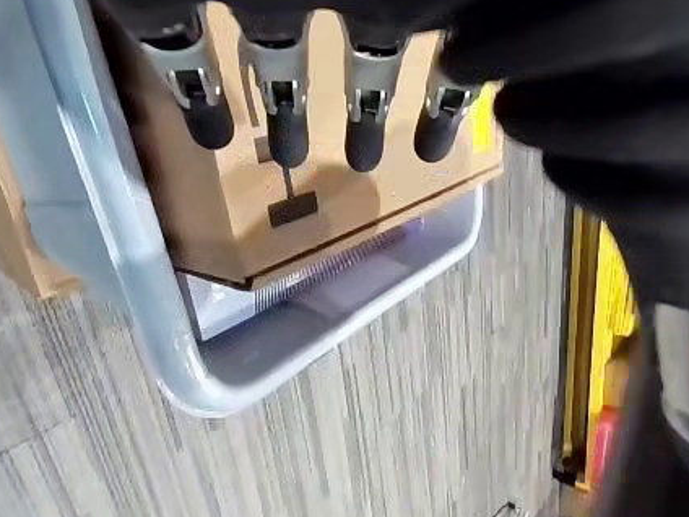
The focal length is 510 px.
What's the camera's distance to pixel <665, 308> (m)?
0.11
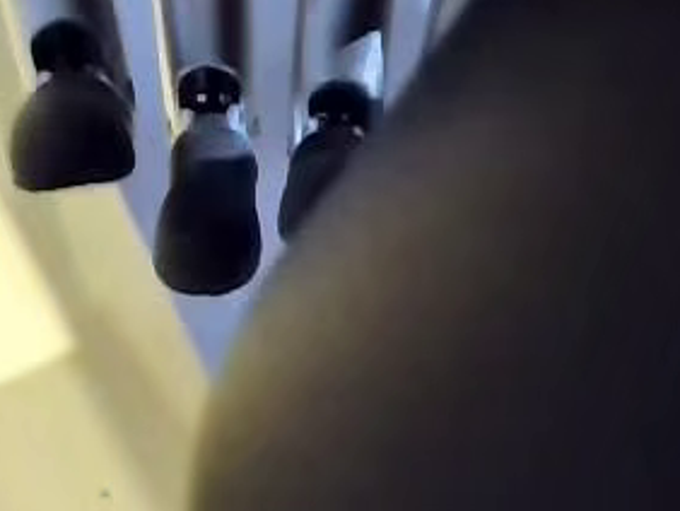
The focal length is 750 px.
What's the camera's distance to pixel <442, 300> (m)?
0.06
